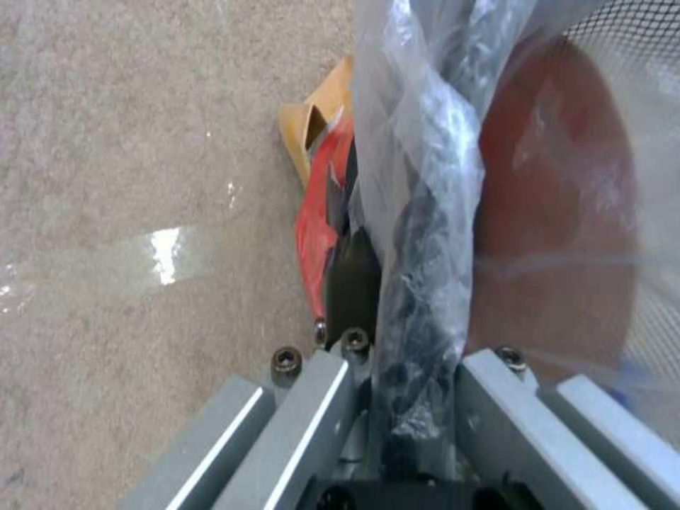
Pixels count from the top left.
Find the depth of the spot at pixel (491, 382). Give it in metres. Just the number.
0.080

Find the depth of the spot at pixel (174, 46). Give it in metres. Just the number.
0.367

Find the depth of the spot at pixel (108, 90). Give it in metres. Just the number.
0.351

